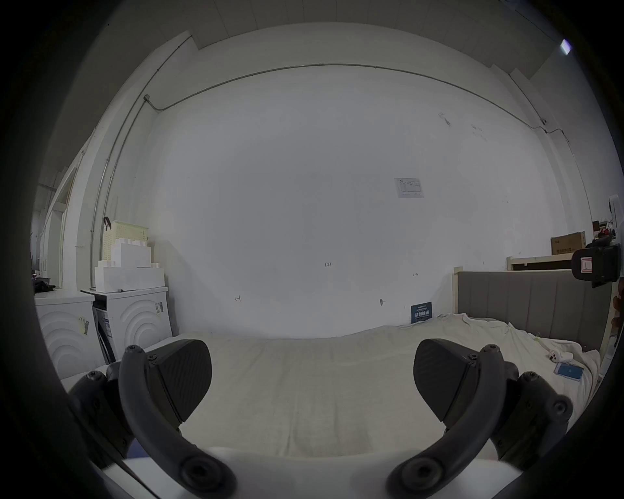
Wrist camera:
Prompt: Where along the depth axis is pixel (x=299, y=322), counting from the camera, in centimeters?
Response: 116cm

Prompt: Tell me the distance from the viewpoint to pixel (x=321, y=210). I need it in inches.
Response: 48in

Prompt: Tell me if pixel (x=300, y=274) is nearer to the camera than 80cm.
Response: No

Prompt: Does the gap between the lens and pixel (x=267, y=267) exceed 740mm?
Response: Yes

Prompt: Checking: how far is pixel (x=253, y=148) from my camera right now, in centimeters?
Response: 129cm

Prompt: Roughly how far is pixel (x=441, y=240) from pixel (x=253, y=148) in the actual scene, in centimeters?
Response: 164cm

